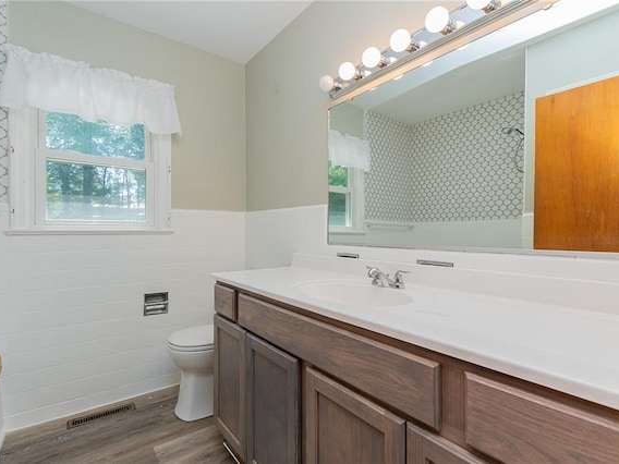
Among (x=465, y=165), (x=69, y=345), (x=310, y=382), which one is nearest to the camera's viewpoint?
(x=310, y=382)

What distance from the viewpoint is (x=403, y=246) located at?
1.38 m

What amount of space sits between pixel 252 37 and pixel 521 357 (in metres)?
2.39

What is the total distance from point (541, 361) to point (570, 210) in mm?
639

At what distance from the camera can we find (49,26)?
1742 mm

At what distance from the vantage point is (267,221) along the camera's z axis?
2.24 metres

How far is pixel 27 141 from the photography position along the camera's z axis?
1.69 meters

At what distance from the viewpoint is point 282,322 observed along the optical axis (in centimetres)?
109

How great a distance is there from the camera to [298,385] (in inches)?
40.0

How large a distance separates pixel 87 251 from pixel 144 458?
3.89 feet

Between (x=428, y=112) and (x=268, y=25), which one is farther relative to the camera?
(x=268, y=25)

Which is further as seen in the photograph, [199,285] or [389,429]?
[199,285]

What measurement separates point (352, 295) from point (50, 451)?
1698 mm

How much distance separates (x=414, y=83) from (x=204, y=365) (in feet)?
5.97

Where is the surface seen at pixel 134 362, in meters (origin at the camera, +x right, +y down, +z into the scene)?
(-1.16, 0.86, 2.02)

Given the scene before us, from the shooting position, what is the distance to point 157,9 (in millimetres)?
1863

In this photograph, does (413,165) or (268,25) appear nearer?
(413,165)

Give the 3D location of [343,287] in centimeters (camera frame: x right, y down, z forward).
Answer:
(15, 24, 135)

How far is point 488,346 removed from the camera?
1.93 feet

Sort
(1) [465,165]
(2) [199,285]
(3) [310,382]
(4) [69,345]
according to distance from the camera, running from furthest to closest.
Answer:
(2) [199,285] → (4) [69,345] → (1) [465,165] → (3) [310,382]

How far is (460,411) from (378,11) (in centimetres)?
162

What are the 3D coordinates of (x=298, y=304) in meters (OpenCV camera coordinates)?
(-0.04, 0.24, 1.01)

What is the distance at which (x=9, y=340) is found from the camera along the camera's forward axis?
164 cm
